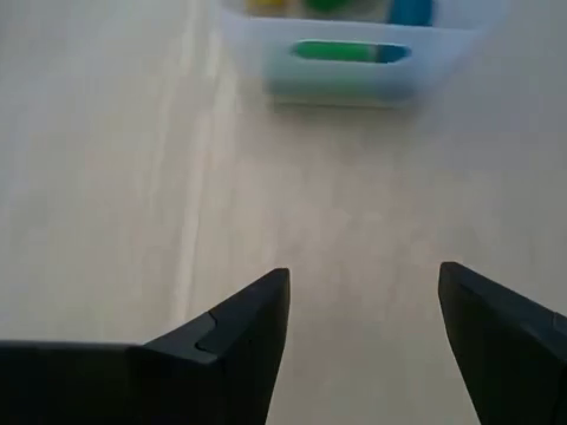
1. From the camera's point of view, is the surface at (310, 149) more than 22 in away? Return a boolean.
false
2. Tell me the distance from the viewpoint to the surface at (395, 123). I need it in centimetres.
Estimated at 23.7 cm.
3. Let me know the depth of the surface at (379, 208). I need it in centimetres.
I'd say 22.4 cm.
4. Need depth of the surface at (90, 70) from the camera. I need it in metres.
Approximately 0.246 m.
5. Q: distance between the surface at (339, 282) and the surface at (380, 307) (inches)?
1.1 in
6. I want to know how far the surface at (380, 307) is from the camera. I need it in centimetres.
Depth: 21.1 cm.
